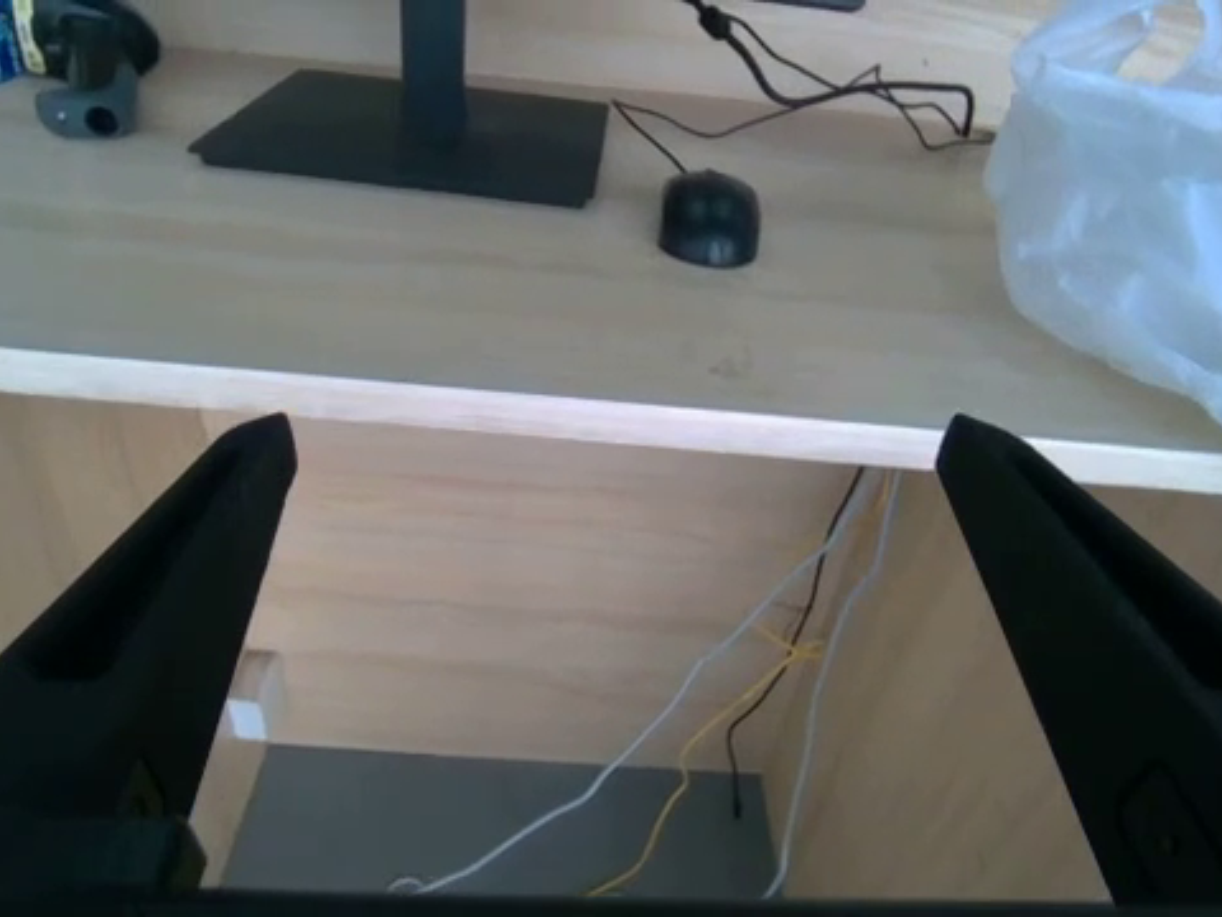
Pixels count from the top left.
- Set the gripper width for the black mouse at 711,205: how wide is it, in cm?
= 4.9
